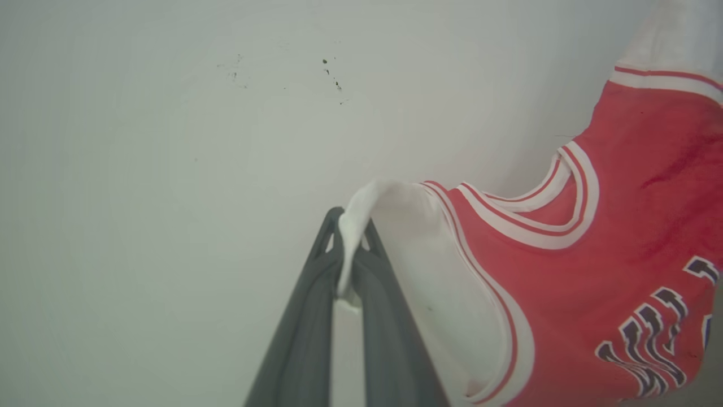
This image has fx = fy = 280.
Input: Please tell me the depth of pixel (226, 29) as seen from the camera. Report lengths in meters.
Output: Roughly 0.26 meters.
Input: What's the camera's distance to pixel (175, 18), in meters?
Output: Roughly 0.25 meters.
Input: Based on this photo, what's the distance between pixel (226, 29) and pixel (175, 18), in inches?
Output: Roughly 2 inches.
